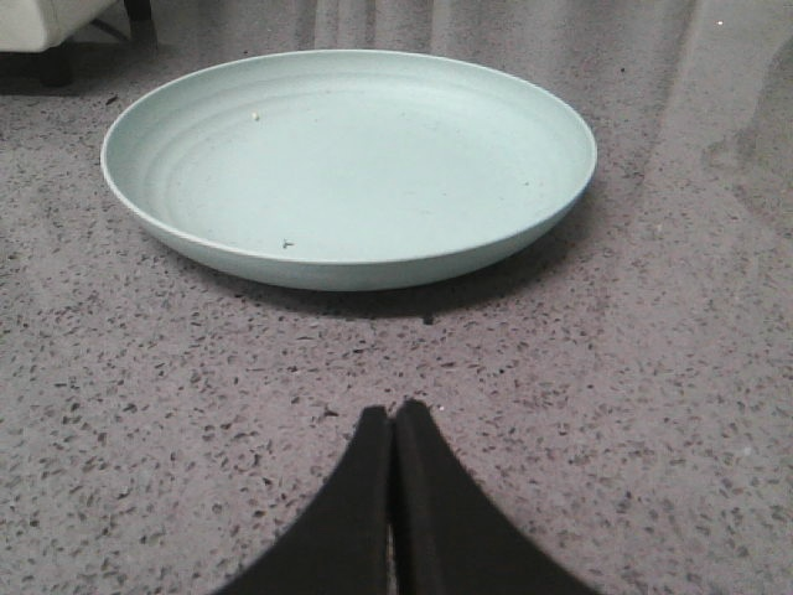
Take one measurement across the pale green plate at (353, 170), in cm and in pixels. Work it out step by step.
Real size ≈ 18.2 cm
Edges: (103, 169), (592, 169)
Size in the image = 592 - 103 = 489 px
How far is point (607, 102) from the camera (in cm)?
36.4
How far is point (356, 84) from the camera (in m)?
0.34
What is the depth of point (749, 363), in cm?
19.2
